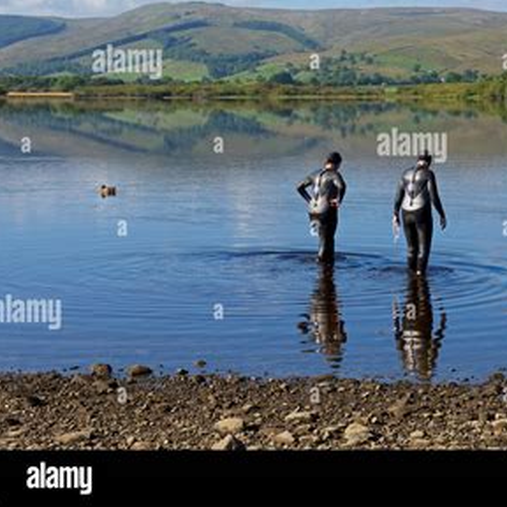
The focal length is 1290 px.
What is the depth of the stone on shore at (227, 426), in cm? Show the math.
Opposite edges: (214, 425), (244, 425)
Physical size ≈ 36.8 cm
Size in the image = 244 - 214 = 30 px
Depth = focal length * physical size / size in the image = 1290 * 36.8 / 30 = 1582.4 cm
